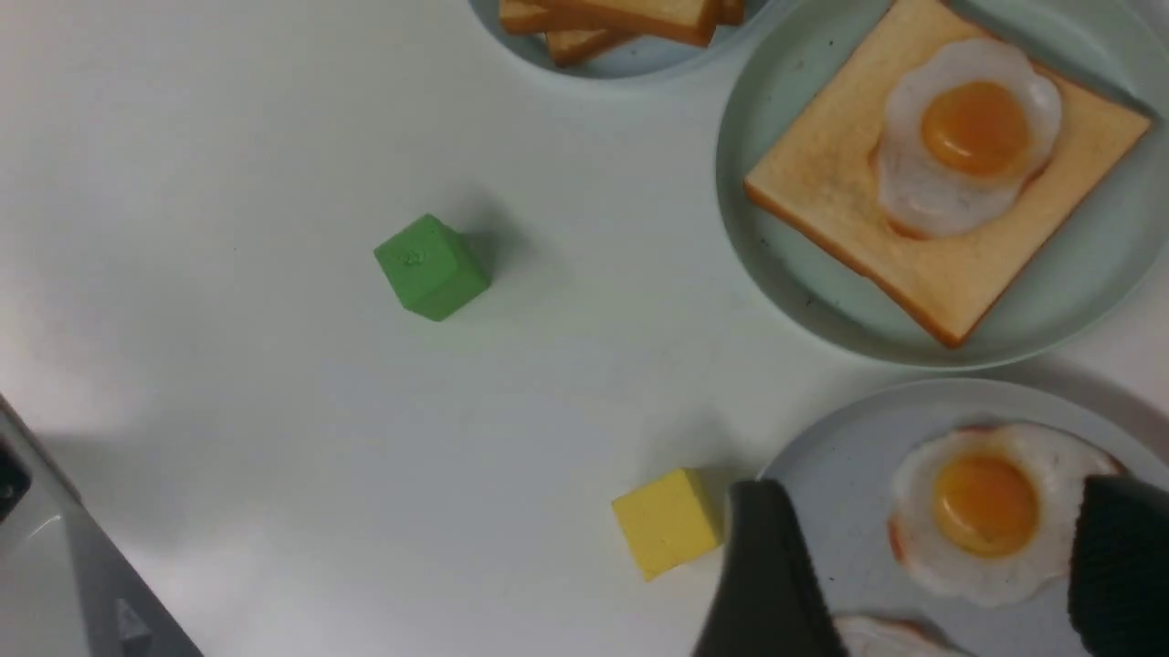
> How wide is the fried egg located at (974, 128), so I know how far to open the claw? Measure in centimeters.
Approximately 8.6 centimeters
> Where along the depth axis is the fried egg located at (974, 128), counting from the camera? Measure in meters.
Approximately 0.336 meters
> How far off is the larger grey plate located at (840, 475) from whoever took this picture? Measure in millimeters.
Approximately 352 millimeters
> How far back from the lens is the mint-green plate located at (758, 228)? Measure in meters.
Approximately 0.382 meters
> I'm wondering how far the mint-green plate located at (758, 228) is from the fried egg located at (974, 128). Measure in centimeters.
Approximately 9.6 centimeters
